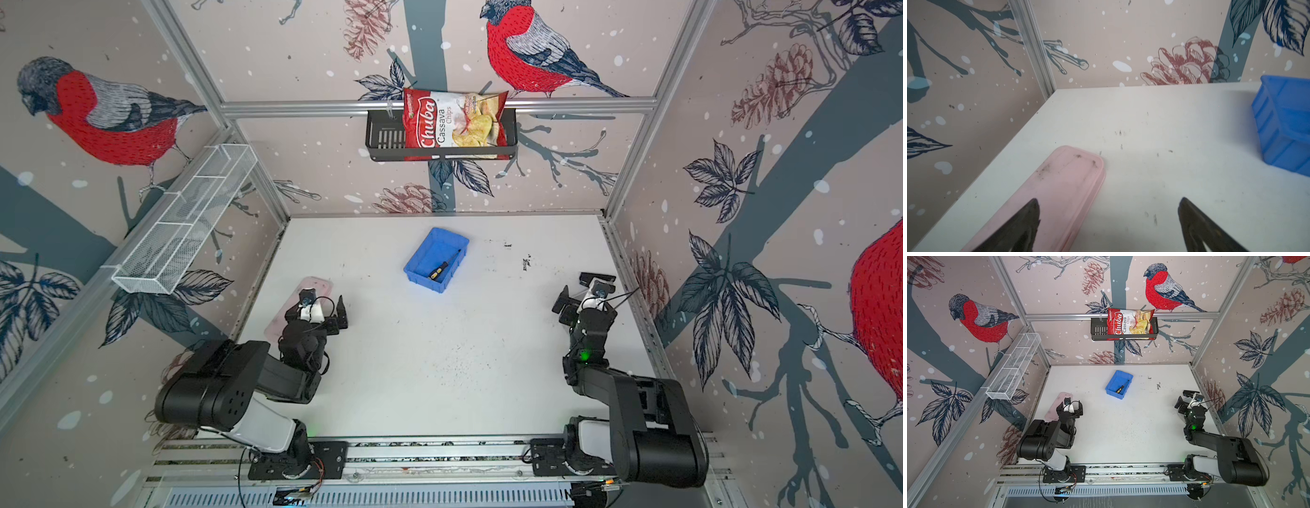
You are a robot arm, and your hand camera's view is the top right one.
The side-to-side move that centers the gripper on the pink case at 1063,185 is 55 mm to the left.
